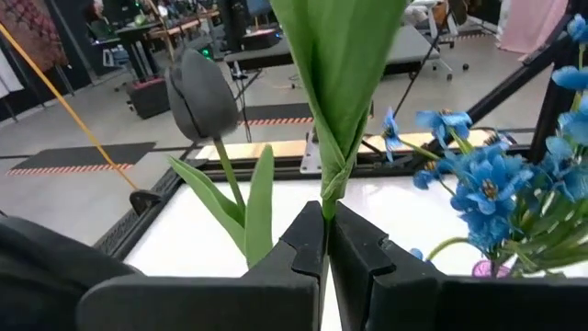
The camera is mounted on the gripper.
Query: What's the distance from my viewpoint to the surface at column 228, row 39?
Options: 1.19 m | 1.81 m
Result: 1.19 m
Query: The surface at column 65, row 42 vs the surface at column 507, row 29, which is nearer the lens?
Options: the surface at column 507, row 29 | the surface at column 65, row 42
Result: the surface at column 507, row 29
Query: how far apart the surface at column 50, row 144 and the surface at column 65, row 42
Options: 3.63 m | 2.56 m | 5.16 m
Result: 2.56 m
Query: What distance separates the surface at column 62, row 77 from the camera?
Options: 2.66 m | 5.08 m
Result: 5.08 m
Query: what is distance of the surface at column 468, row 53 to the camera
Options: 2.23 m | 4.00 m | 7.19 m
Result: 4.00 m
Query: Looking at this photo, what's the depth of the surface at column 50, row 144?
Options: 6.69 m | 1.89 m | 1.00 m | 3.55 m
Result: 3.55 m
